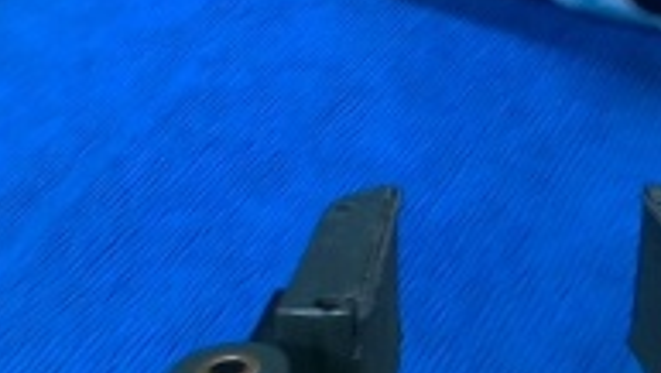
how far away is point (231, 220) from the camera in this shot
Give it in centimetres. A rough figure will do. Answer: 19 cm
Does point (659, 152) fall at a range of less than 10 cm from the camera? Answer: no
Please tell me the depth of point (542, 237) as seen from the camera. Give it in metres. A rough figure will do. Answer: 0.16 m
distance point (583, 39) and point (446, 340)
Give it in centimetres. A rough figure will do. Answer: 9 cm
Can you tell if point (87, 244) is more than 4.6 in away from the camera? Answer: yes
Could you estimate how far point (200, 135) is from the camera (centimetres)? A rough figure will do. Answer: 21 cm
